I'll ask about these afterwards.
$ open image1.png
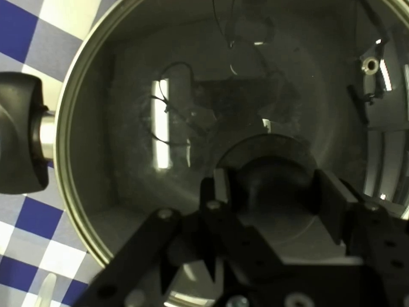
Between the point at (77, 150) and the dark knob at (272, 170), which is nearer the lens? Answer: the dark knob at (272, 170)
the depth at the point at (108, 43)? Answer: roughly 7.3 inches
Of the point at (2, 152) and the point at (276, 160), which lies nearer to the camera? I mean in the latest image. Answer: the point at (276, 160)
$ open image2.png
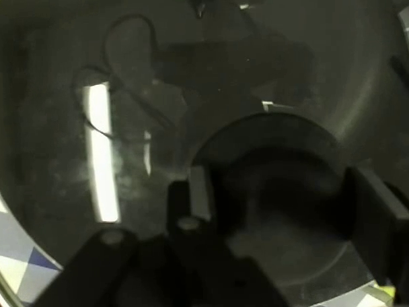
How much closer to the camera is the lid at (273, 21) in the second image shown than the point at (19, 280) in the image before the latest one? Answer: 7.8 inches
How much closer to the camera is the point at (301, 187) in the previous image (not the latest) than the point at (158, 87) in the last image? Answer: 1.7 inches
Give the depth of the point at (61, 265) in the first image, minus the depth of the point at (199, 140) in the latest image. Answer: 7.2 inches
